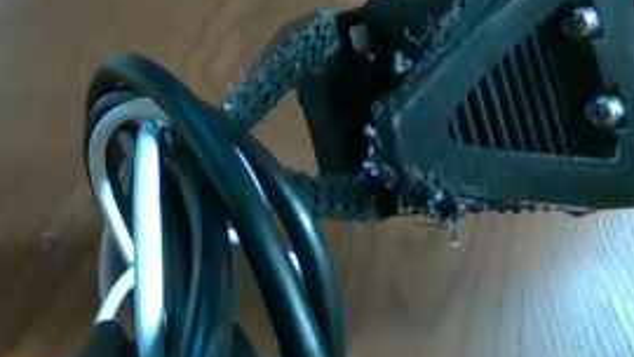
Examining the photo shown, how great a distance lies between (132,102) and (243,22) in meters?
0.725

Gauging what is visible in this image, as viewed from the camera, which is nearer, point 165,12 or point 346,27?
point 346,27

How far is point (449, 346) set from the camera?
1.769 ft

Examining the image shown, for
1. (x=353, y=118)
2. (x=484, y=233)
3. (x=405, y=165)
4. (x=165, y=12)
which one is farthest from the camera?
(x=165, y=12)

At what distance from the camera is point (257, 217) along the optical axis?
3.60 inches

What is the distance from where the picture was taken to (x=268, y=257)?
0.091m

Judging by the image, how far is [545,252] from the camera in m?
0.657

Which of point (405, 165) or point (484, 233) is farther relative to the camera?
point (484, 233)

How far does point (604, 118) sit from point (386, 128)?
59 mm

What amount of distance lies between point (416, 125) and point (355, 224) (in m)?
0.458

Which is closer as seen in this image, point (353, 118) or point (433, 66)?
point (433, 66)

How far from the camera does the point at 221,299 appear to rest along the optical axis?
87 millimetres

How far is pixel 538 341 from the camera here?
1.874ft

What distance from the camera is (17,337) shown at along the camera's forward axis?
424 millimetres

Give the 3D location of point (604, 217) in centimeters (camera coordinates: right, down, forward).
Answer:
(24.4, 3.1, 72.8)

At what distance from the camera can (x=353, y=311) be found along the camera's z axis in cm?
53.3

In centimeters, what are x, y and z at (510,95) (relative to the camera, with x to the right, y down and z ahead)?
(4.1, -1.8, 17.4)

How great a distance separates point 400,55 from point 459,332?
360mm

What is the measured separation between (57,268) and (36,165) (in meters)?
0.102

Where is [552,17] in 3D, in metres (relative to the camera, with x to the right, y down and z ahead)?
(0.051, -0.036, 0.177)

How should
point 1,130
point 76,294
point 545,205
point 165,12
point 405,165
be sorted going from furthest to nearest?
1. point 165,12
2. point 1,130
3. point 76,294
4. point 545,205
5. point 405,165

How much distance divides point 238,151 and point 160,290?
0.067 ft

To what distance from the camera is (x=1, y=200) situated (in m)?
0.498
